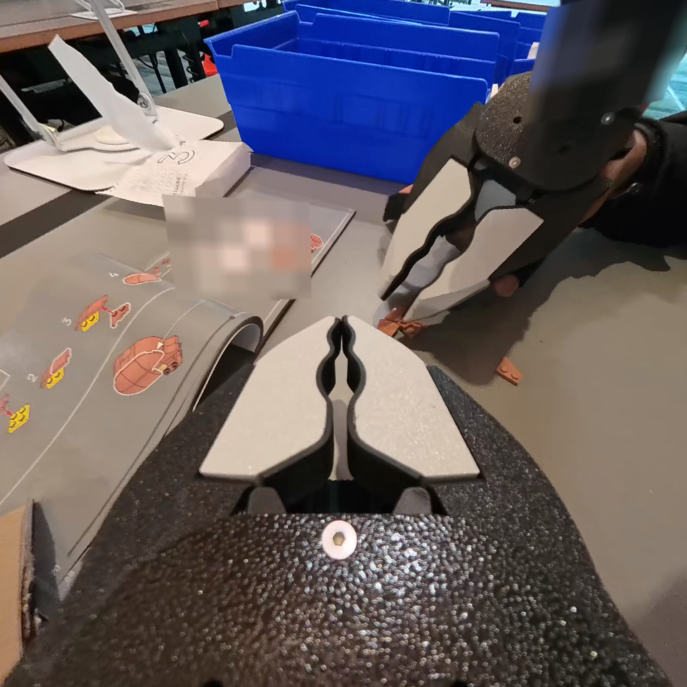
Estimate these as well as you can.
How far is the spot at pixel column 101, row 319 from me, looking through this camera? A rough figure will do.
About 0.17 metres.
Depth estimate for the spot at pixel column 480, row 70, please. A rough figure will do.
About 0.38 metres.
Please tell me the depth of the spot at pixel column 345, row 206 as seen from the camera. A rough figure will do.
About 0.30 metres.
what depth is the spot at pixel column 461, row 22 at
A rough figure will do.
About 0.59 metres.
